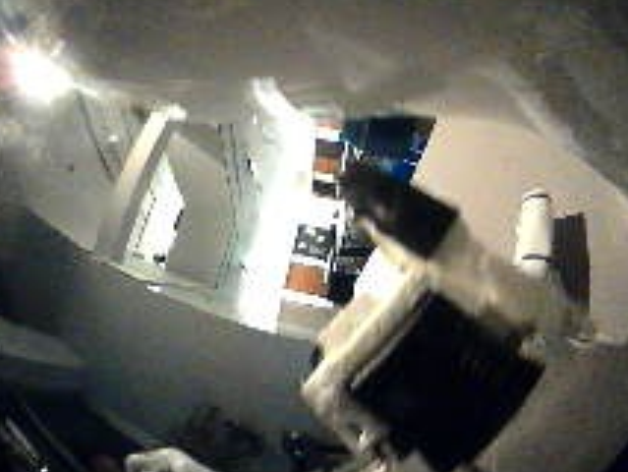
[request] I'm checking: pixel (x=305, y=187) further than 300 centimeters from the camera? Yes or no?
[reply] Yes
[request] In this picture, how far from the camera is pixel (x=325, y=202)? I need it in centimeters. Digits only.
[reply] 633.1
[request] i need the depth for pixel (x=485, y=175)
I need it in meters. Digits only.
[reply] 0.306
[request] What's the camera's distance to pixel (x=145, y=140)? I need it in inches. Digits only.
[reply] 116.1
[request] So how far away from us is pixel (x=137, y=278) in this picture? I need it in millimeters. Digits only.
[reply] 2272
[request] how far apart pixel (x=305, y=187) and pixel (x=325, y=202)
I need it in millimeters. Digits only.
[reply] 729
